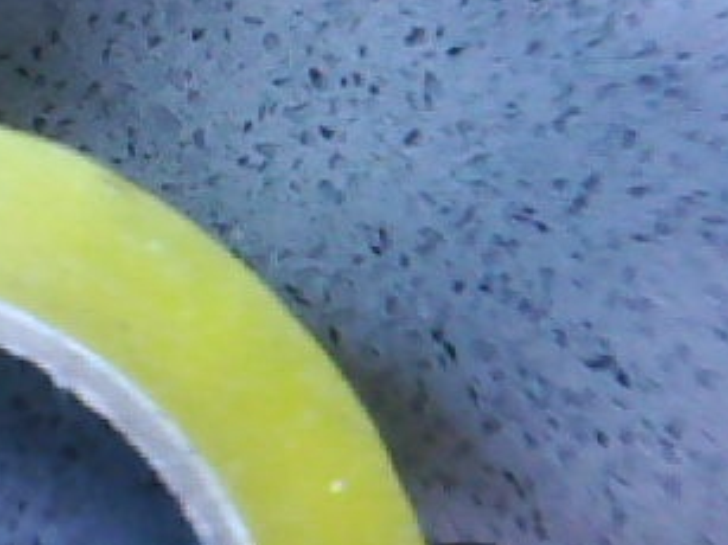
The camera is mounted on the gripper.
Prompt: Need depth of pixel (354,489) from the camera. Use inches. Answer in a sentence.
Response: Seen from the camera, pixel (354,489) lies at a depth of 3.7 in.

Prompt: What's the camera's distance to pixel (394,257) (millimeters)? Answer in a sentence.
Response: Pixel (394,257) sits 153 mm from the camera.

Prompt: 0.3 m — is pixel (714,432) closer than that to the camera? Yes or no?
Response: yes

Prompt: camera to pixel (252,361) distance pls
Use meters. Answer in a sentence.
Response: Pixel (252,361) is at a depth of 0.093 m.

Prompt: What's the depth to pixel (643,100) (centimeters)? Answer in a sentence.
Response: Pixel (643,100) lies at roughly 16.1 cm from the camera.

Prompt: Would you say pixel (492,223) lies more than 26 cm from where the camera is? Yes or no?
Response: no

